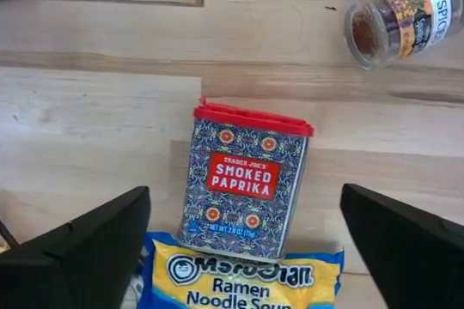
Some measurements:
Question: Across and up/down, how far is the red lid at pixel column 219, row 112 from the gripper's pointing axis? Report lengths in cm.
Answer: The sideways and vertical offset from the gripper's axis to the red lid at pixel column 219, row 112 is 1.4 cm to the left and 2.5 cm up.

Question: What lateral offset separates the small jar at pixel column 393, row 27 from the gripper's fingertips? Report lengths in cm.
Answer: For the small jar at pixel column 393, row 27: 7.6 cm to the right.

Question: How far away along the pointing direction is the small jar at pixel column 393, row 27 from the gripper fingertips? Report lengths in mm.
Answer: Approx. 62 mm.

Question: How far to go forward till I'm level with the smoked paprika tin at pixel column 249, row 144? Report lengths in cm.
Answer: Roughly 3.9 cm ahead of the tips.

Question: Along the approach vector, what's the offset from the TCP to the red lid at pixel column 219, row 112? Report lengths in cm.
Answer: About 4.3 cm along the axis.

